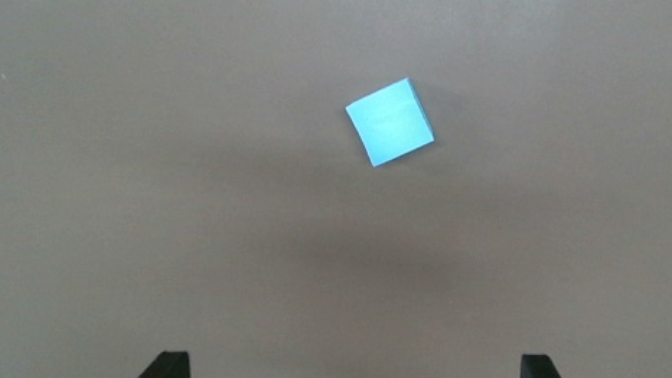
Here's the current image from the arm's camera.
Query: I'm curious how wide the blue block is.
1) 6 centimeters
2) 29 centimeters
3) 14 centimeters
Result: 1
